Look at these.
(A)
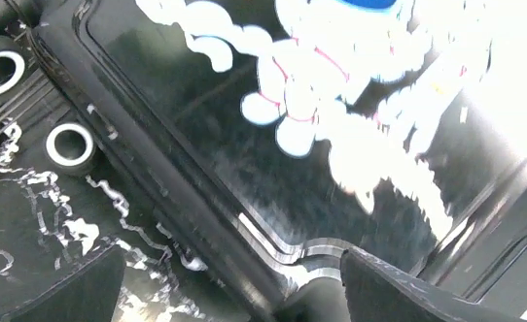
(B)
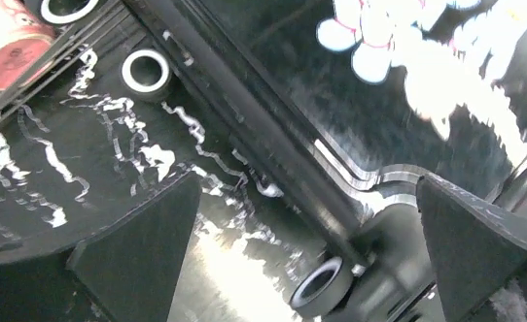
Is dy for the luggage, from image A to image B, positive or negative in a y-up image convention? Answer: positive
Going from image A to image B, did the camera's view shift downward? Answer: yes
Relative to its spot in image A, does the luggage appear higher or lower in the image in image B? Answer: higher
